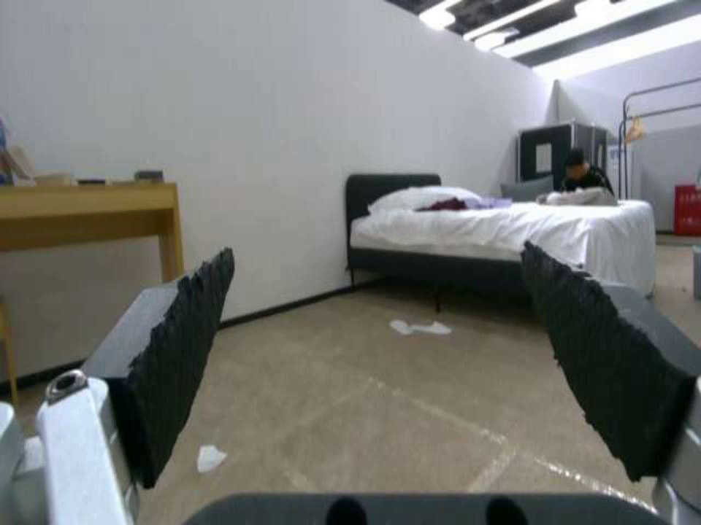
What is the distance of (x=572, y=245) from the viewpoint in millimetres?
1830

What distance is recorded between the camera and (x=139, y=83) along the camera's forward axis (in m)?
2.171

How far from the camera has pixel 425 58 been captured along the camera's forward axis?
3.912 m

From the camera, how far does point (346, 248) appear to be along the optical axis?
3235mm

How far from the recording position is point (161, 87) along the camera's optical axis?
2251mm

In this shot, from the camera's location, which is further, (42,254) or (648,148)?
(648,148)

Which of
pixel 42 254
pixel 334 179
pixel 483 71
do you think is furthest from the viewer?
pixel 483 71

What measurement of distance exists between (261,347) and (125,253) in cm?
93.6

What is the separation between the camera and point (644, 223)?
2324mm

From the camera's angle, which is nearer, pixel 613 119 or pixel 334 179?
pixel 334 179

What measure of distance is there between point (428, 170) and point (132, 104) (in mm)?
2853

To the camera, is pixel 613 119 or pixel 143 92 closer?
pixel 143 92

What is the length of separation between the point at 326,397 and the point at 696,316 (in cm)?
225.8

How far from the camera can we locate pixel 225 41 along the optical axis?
2.505m

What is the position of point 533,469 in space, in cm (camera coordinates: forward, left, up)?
(106.9, -55.2, -47.2)

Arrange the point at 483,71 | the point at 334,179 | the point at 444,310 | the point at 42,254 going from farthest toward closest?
1. the point at 483,71
2. the point at 334,179
3. the point at 444,310
4. the point at 42,254

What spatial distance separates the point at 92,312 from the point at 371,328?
166.4 centimetres

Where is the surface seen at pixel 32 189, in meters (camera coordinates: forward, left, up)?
(1.598, 1.437, 0.246)

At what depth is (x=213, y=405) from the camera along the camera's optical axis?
5.139 ft

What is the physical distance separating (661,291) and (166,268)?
11.135ft

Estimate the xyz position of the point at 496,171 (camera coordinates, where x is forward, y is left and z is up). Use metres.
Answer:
(4.923, -2.015, 0.948)

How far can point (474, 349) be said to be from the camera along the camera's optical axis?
1.903 meters

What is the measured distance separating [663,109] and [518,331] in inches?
182.93
